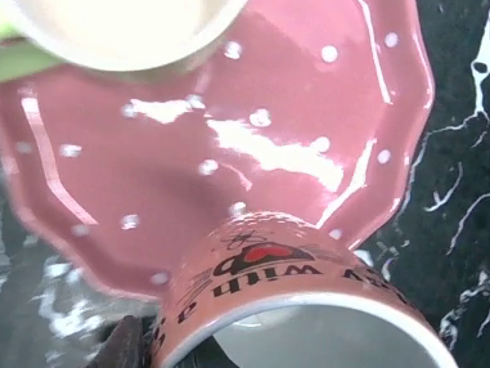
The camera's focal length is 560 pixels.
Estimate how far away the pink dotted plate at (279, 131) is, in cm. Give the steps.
Physical size ~ 19.0 cm
Edge pixels: (38, 235), (421, 38)
Size in pixels = sqrt((421 - 38)**2 + (235 - 38)**2) = 431 px
Depth = focal length * physical size / size in pixels = 560 * 19.0 / 431 = 24.7 cm
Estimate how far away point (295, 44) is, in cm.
25.3
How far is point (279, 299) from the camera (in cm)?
10.5
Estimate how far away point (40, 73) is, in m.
0.255
